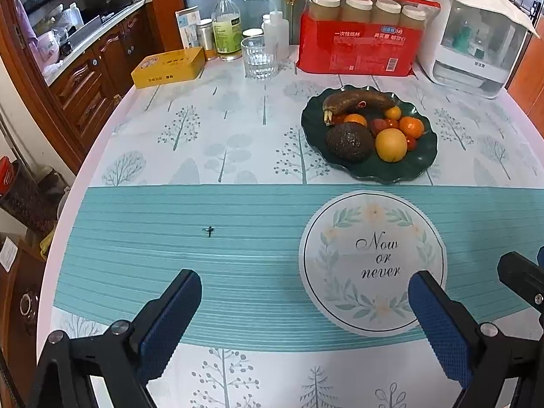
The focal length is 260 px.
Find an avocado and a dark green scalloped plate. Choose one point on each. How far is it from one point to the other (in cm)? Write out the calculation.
Avocado: at (349, 141), depth ≈ 36.5 cm
Dark green scalloped plate: at (415, 162), depth ≈ 40.0 cm
Gap across the image ≈ 12.1 cm
Depth gap = 40.0 - 36.5 = 3.5 cm
Distance = √(gap across the image² + depth gap²) = √(12.1² + 3.5²) = 12.6 cm
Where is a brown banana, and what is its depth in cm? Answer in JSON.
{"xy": [340, 100], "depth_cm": 40.0}
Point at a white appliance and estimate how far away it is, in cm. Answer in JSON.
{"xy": [470, 47], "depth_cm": 46.8}
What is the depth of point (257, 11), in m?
0.526
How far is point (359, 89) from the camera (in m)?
0.420
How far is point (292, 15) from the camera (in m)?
0.614
